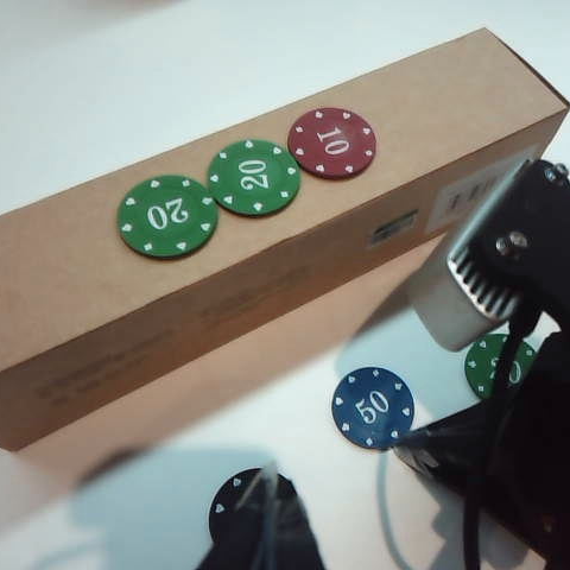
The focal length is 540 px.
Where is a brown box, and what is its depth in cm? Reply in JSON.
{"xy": [57, 320], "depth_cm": 19.5}
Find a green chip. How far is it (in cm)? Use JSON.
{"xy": [168, 214], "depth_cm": 21.4}
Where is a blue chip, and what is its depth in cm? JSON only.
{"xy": [374, 406], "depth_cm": 25.4}
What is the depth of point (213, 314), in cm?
23.2
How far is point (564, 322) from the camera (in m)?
0.14
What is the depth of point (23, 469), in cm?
23.4
